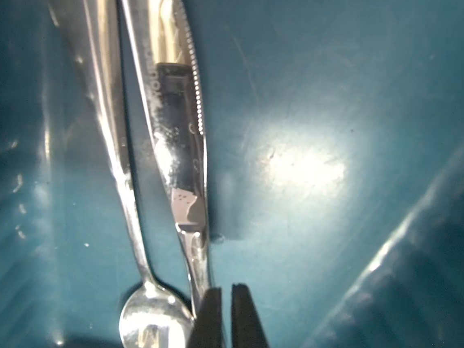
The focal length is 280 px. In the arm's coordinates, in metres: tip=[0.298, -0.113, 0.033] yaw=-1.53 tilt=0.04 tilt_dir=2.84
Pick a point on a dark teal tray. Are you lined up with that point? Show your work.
Dark teal tray: at (354, 76)
Spot straight below the gripper: (218, 250)
Offset right in the picture ≈ 0.038 m
Offset up in the picture ≈ 0.069 m
Picture right, in the arm's axes = (cos(yaw), sin(yaw)) = (cos(-1.53), sin(-1.53)) = (0.041, -0.999)
Picture up, in the arm's axes = (-sin(yaw), cos(yaw)) = (0.999, 0.041)
Move = offset right × picture right + offset up × picture up = 0.038 × (0.041, -0.999) + 0.069 × (0.999, 0.041) = (0.070, -0.035) m
Target = tip + move = (0.298, -0.113) + (0.070, -0.035) = (0.368, -0.148) m
Distance to move = √(0.070² + (-0.035)²) = 0.078 m
Lined up (within 0.02 m)? 0.078 ≥ 0.02, so no
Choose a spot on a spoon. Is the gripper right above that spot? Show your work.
Spoon: at (87, 76)
Spot straight below the gripper: (218, 250)
Offset right in the picture ≈ -0.038 m
Offset up in the picture ≈ 0.069 m
Picture right, in the arm's axes = (cos(yaw), sin(yaw)) = (cos(-1.53), sin(-1.53)) = (0.041, -0.999)
Picture up, in the arm's axes = (-sin(yaw), cos(yaw)) = (0.999, 0.041)
Move = offset right × picture right + offset up × picture up = -0.038 × (0.041, -0.999) + 0.069 × (0.999, 0.041) = (0.067, 0.041) m
Target = tip + move = (0.298, -0.113) + (0.067, 0.041) = (0.365, -0.072) m
Distance to move = √(0.067² + 0.041²) = 0.079 m
Lined up (within 0.02 m)? 0.079 ≥ 0.02, so no
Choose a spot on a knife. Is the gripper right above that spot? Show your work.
Knife: at (164, 97)
Spot straight below the gripper: (218, 250)
Offset right in the picture ≈ -0.015 m
Offset up in the picture ≈ 0.065 m
Picture right, in the arm's axes = (cos(yaw), sin(yaw)) = (cos(-1.53), sin(-1.53)) = (0.041, -0.999)
Picture up, in the arm's axes = (-sin(yaw), cos(yaw)) = (0.999, 0.041)
Move = offset right × picture right + offset up × picture up = -0.015 × (0.041, -0.999) + 0.065 × (0.999, 0.041) = (0.064, 0.018) m
Target = tip + move = (0.298, -0.113) + (0.064, 0.018) = (0.362, -0.095) m
Distance to move = √(0.064² + 0.018²) = 0.066 m
Lined up (within 0.02 m)? 0.066 ≥ 0.02, so no
